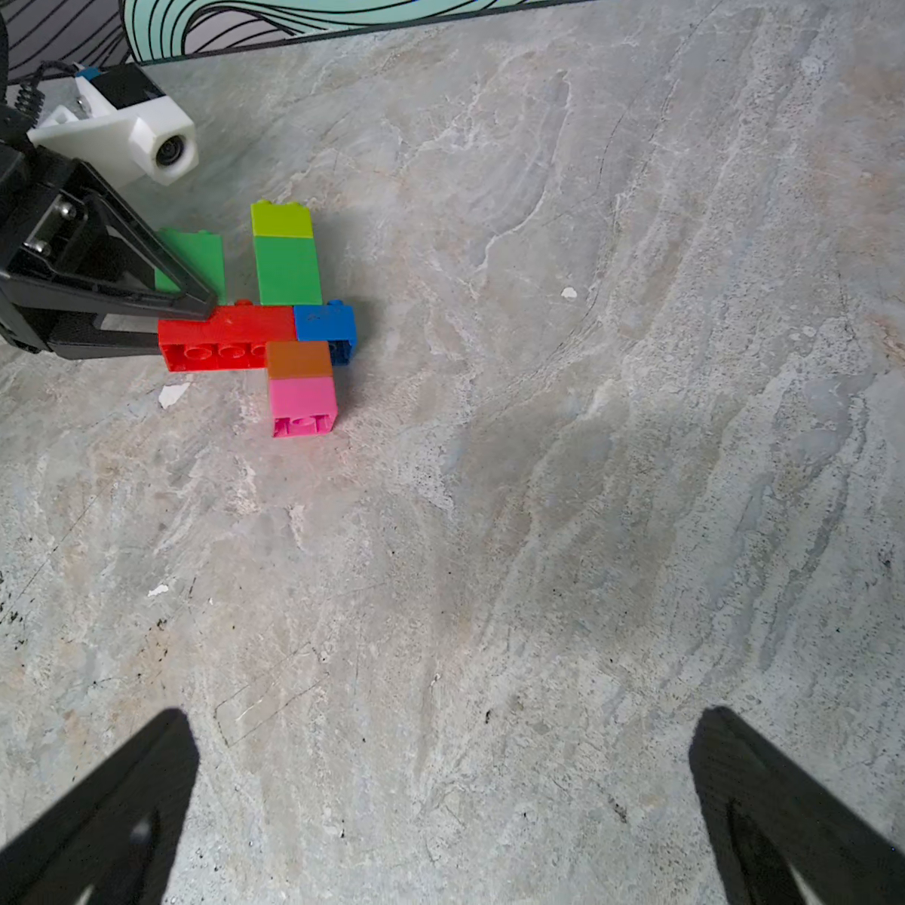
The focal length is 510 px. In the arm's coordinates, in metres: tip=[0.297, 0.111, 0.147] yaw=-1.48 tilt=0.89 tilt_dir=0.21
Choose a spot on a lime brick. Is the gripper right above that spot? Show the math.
Lime brick: at (282, 219)
Where the gripper would land: (482, 712)
Gap right in the picture ≈ -0.098 m
Gap up in the picture ≈ 0.226 m
Picture right, in the arm's axes = (cos(yaw), sin(yaw)) = (cos(-1.48), sin(-1.48)) = (0.091, -0.996)
Picture up, in the arm's axes = (-sin(yaw), cos(yaw)) = (0.996, 0.091)
Move = gap right × picture right + gap up × picture up = -0.098 × (0.091, -0.996) + 0.226 × (0.996, 0.091) = (0.216, 0.118) m
Target = tip + move = (0.297, 0.111) + (0.216, 0.118) = (0.513, 0.229) m
Length of the move = √(0.216² + 0.118²) = 0.246 m
Lined up (within 0.02 m)? 0.246 ≥ 0.02, so no
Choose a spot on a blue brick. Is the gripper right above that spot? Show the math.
Blue brick: at (326, 326)
Where the gripper would land: (482, 712)
Gap right in the picture ≈ -0.074 m
Gap up in the picture ≈ 0.169 m
Picture right, in the arm's axes = (cos(yaw), sin(yaw)) = (cos(-1.48), sin(-1.48)) = (0.091, -0.996)
Picture up, in the arm's axes = (-sin(yaw), cos(yaw)) = (0.996, 0.091)
Move = gap right × picture right + gap up × picture up = -0.074 × (0.091, -0.996) + 0.169 × (0.996, 0.091) = (0.162, 0.089) m
Target = tip + move = (0.297, 0.111) + (0.162, 0.089) = (0.459, 0.200) m
Length of the move = √(0.162² + 0.089²) = 0.185 m
Lined up (within 0.02 m)? 0.185 ≥ 0.02, so no
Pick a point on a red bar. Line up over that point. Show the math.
Red bar: at (225, 335)
Where the gripper would land: (482, 712)
Gap right in the picture ≈ -0.118 m
Gap up in the picture ≈ 0.156 m
Picture right, in the arm's axes = (cos(yaw), sin(yaw)) = (cos(-1.48), sin(-1.48)) = (0.091, -0.996)
Picture up, in the arm's axes = (-sin(yaw), cos(yaw)) = (0.996, 0.091)
Move = gap right × picture right + gap up × picture up = -0.118 × (0.091, -0.996) + 0.156 × (0.996, 0.091) = (0.145, 0.132) m
Target = tip + move = (0.297, 0.111) + (0.145, 0.132) = (0.442, 0.243) m
Length of the move = √(0.145² + 0.132²) = 0.196 m
Lined up before the move (within 0.02 m)? 0.196 ≥ 0.02, so no
